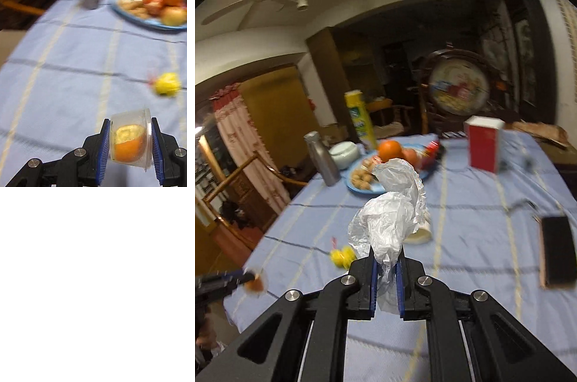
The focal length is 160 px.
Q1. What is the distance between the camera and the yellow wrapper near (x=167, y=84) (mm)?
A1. 269

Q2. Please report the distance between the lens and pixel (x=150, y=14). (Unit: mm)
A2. 443

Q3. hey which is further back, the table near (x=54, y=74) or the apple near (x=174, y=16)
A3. apple

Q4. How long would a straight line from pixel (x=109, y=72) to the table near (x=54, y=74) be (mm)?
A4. 116

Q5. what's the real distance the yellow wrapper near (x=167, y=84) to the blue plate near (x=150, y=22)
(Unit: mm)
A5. 229

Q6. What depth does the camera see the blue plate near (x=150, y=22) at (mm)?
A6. 395

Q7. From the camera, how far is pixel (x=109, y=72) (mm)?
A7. 321

